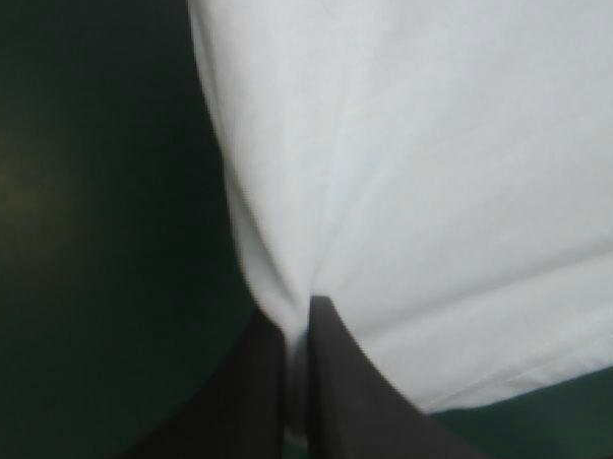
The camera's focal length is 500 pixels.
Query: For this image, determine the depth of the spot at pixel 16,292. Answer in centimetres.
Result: Roughly 20.5 cm.
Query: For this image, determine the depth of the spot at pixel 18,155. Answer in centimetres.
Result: Roughly 18.8 cm.
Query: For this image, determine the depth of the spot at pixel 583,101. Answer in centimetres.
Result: Roughly 20.9 cm.
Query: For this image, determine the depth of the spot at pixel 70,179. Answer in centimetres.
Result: Roughly 19.3 cm.
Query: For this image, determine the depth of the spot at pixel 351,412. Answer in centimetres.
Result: Roughly 7.3 cm.
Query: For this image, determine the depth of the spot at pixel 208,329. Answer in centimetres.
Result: Roughly 22.3 cm.
